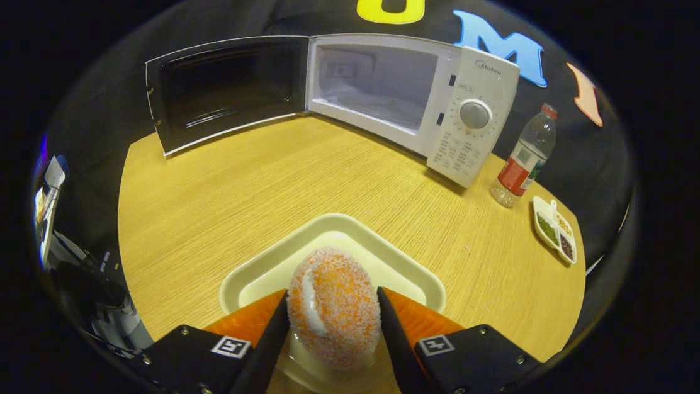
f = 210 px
Prompt: What's the depth of pixel <434, 103> in this frame (centimeters)? Leave out the unit.
Response: 27.1

Prompt: Would you say pixel <346, 67> or pixel <238, 208> is farther from the camera?
Response: pixel <346, 67>

Prompt: How far does pixel <403, 80> lie from the point of view of this shot (centimeters)? Leave out the unit.
Response: 33.9

